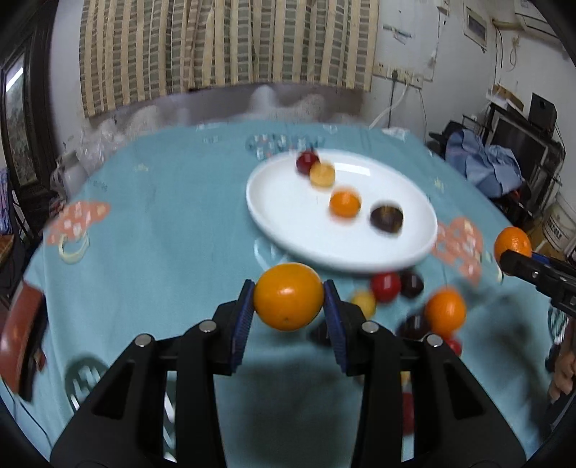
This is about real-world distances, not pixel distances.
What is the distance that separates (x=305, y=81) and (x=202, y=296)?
0.998 metres

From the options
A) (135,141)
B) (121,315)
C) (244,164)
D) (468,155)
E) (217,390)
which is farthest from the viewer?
(468,155)

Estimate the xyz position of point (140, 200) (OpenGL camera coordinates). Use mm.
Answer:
(-230, 44, -287)

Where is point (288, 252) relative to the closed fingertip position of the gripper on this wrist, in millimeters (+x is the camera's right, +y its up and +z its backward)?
(1, 10, -103)

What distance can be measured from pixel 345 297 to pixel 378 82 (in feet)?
3.846

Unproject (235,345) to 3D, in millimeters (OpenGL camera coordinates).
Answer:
(-19, -43, -73)

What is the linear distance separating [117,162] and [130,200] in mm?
216

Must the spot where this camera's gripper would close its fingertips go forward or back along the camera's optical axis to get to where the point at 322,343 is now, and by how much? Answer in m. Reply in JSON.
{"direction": "forward", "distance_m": 0.026}

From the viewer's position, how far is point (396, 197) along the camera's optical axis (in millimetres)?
316

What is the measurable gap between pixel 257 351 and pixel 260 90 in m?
1.059

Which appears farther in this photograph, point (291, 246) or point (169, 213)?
point (169, 213)

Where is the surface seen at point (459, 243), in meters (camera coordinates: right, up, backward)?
(0.252, -0.021, -0.250)

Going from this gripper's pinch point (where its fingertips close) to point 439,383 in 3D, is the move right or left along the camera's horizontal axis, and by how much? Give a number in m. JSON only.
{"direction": "right", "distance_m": 0.047}

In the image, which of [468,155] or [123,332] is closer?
[123,332]

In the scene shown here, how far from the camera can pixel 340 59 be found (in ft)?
2.317

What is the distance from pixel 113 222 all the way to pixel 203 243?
157mm

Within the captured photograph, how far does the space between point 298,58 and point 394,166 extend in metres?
0.704

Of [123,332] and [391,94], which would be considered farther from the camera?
[391,94]

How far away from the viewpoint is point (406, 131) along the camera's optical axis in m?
0.599

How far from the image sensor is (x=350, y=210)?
263 mm

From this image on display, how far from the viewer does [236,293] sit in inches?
7.64

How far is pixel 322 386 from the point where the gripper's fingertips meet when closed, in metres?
0.088

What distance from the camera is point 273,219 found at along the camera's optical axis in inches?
10.28

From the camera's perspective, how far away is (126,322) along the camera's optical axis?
151 mm

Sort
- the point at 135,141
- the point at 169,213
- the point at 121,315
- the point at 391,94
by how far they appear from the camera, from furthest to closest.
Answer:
1. the point at 391,94
2. the point at 135,141
3. the point at 169,213
4. the point at 121,315

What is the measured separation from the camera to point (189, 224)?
257 mm

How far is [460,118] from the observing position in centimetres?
99.3
